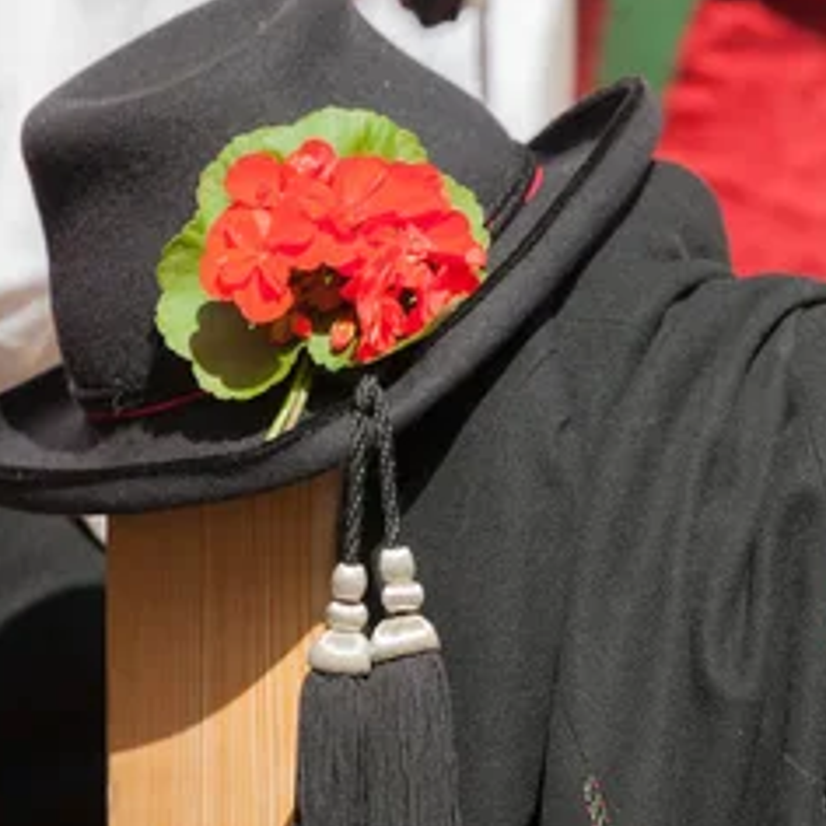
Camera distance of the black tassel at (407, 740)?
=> Approximately 1.3 meters.
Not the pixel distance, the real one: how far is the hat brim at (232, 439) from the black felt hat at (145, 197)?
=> Approximately 0.1 meters.
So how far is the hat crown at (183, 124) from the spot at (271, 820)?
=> Approximately 0.3 meters.
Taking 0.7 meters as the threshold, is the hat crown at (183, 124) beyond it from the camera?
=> Yes.
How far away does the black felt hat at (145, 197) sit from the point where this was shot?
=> Approximately 1.4 meters.
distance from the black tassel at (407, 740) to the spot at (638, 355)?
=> Approximately 0.2 meters.
